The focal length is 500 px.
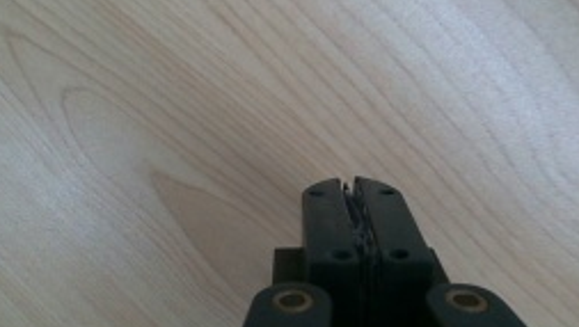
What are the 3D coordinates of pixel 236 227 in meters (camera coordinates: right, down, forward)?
(-0.018, 0.023, 0.174)

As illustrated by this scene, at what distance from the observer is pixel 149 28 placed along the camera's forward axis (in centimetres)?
17.1

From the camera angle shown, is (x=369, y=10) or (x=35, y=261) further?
(x=35, y=261)

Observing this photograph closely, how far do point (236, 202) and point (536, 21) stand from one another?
0.372 feet

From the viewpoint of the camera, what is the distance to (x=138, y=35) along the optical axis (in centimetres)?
17.2

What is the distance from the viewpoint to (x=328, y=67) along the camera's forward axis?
16.5 centimetres

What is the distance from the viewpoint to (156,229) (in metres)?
0.178

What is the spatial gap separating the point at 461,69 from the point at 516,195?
0.148 ft

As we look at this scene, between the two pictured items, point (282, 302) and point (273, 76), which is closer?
point (282, 302)

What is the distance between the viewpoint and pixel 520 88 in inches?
6.20

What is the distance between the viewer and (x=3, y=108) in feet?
0.594

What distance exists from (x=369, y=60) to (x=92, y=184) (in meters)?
0.106

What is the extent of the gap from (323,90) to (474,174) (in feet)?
0.187

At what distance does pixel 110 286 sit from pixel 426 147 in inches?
4.87

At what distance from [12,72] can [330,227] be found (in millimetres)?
143

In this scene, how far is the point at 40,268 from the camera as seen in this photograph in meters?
0.186

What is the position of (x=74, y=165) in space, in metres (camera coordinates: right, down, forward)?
(-0.077, 0.001, 0.180)

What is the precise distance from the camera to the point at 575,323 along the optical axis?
0.162m

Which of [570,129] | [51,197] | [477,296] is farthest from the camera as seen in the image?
[51,197]

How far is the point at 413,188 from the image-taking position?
0.542 ft

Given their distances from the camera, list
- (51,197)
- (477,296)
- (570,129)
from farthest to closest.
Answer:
(51,197)
(570,129)
(477,296)

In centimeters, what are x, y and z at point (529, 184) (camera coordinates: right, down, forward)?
(7.9, 0.7, 16.0)

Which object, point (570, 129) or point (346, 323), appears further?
point (570, 129)
